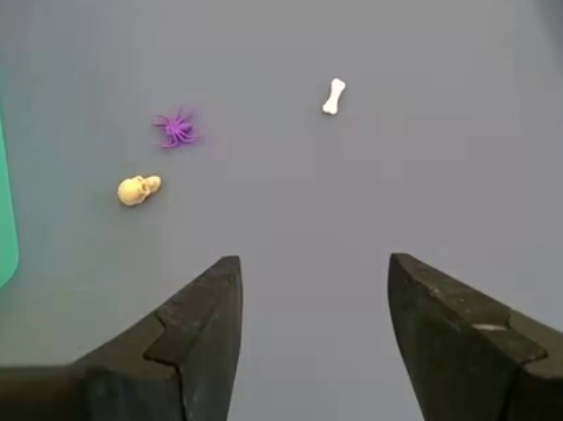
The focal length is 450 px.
Q1. Looking at the image, how far left or right of the fingertips is the purple spider in cm?
A1. left: 6.9

Q2. Should the end effector go left or right so it's aligned with the small white bone at (337, 85)?
A2. right

Q3. For alignment with the skull, is a rightward move of the end effector required? (yes/no)
A3. no

Q4. How far forward along the gripper's axis does the small white bone at (337, 85) sit relative to the gripper's fingertips in cm? Digits only.
A4. 20.9

Q5. For this image, determine the depth of the purple spider. [cm] Digits only.
A5. 28.0

Q6. What's the along-axis gap between the gripper tips and the skull in cm? Digits only.
A6. 15.0

